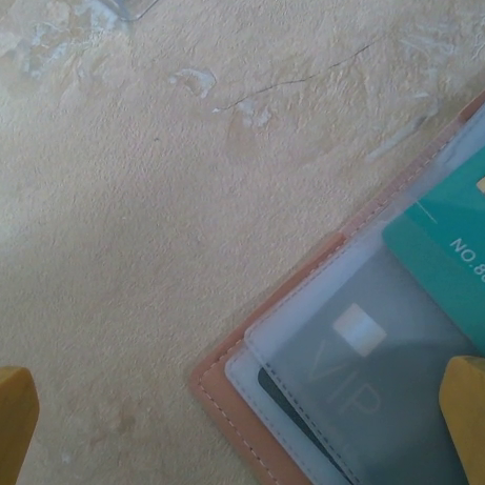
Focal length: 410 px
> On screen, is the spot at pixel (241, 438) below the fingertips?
Yes.
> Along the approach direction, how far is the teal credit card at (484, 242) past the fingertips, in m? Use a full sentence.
In the gripper's forward direction, the gap from the tips to the teal credit card at (484, 242) measures 0.009 meters.
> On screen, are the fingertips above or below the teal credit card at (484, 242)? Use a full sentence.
In the shot, the fingertips are below the teal credit card at (484, 242).
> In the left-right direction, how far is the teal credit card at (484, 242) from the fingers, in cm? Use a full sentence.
The left/right gap between the gripper fingers and the teal credit card at (484, 242) measures 5.4 centimeters right.
